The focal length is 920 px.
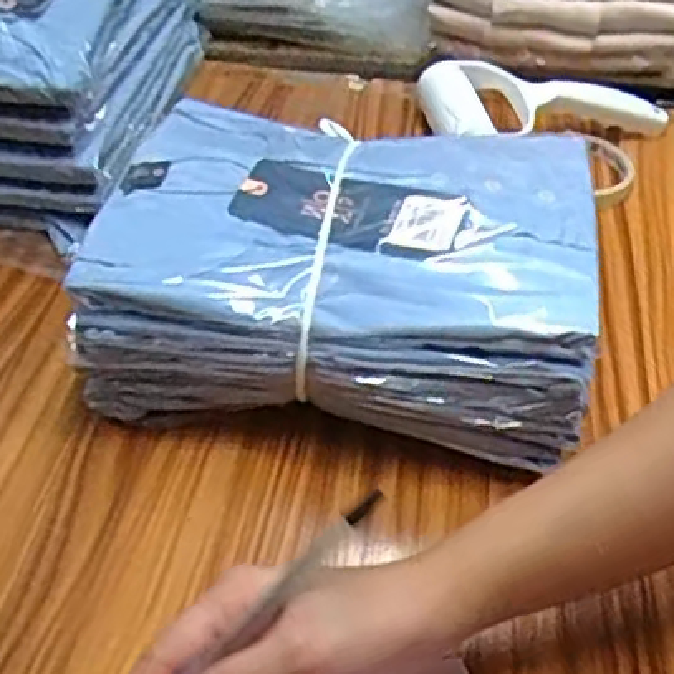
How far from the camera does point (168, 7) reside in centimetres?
75.3

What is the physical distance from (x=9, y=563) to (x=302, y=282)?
194 mm

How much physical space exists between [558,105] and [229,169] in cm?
31.8

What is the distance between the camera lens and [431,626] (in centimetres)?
34.0

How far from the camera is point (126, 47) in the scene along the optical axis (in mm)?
664

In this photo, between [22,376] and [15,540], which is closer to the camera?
[15,540]

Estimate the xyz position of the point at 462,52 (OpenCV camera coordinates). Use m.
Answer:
(0.103, -0.230, 0.780)

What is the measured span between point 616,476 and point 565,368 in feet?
0.267

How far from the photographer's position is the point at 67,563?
0.430 m

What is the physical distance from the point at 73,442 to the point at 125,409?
0.104ft

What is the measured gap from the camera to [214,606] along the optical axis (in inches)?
13.28

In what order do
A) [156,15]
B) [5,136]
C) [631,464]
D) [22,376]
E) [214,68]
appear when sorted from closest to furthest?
[631,464]
[22,376]
[5,136]
[156,15]
[214,68]

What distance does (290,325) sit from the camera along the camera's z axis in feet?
1.483

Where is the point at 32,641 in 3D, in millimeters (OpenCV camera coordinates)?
(-134, 134, 398)

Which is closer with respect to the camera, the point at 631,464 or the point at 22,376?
the point at 631,464

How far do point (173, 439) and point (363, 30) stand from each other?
47.7cm

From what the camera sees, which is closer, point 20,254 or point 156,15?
point 20,254

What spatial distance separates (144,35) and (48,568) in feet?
1.395

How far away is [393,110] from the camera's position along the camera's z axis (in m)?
0.787

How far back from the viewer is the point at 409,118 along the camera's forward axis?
77.2 centimetres

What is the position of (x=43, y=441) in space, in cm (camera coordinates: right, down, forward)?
(-15.5, 5.6, 48.8)

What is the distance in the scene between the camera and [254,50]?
0.835 m

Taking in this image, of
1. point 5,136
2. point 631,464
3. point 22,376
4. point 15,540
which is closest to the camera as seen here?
point 631,464
